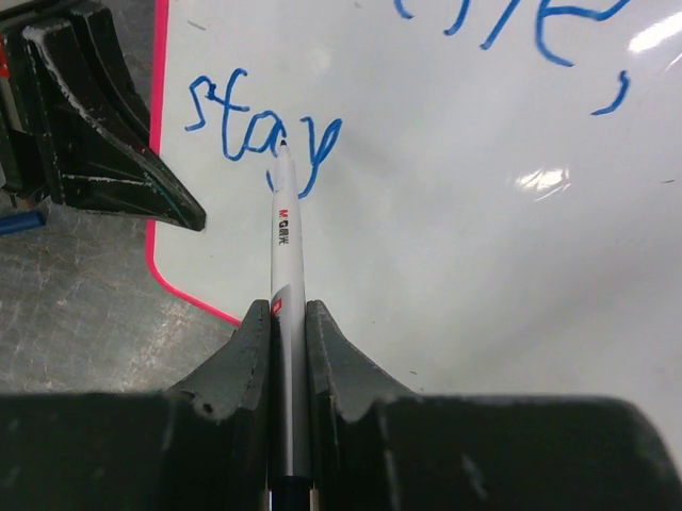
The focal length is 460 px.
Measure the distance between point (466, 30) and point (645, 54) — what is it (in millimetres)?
58

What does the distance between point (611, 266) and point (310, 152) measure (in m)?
0.140

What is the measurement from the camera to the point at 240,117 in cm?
21.9

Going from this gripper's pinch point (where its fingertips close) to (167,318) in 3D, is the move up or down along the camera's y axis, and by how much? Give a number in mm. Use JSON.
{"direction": "down", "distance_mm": 28}

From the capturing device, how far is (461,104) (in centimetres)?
18.7

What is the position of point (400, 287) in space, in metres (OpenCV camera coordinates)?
(0.031, 0.017, 0.248)

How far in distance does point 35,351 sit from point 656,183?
37.6 cm

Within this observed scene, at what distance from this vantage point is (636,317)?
0.217 m

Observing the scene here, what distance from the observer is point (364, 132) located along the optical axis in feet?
0.673

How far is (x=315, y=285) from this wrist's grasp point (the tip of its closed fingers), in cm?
11.8

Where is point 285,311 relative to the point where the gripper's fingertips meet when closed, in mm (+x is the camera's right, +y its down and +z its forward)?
(0, -2, -23)

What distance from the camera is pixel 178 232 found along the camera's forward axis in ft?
0.899

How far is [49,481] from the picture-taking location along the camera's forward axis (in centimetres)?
2.8

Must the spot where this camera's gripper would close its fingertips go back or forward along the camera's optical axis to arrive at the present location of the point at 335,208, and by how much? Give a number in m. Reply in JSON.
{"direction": "forward", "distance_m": 0.083}

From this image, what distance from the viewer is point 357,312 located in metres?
0.268

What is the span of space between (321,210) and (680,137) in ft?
0.475

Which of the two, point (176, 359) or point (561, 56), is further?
point (176, 359)

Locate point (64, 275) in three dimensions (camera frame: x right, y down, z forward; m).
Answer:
(-0.206, 0.015, 0.324)

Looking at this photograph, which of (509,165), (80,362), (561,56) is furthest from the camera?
(80,362)

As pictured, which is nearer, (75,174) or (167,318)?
(75,174)

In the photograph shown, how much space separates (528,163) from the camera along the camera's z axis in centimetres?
19.2

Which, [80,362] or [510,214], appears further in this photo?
[80,362]

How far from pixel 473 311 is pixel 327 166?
0.105 m

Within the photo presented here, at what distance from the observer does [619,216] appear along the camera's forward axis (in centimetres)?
19.4

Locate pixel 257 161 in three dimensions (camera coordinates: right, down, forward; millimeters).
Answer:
(-43, -48, 230)

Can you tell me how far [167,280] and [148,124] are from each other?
4.22 inches

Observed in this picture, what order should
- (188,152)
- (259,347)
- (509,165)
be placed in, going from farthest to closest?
1. (188,152)
2. (509,165)
3. (259,347)
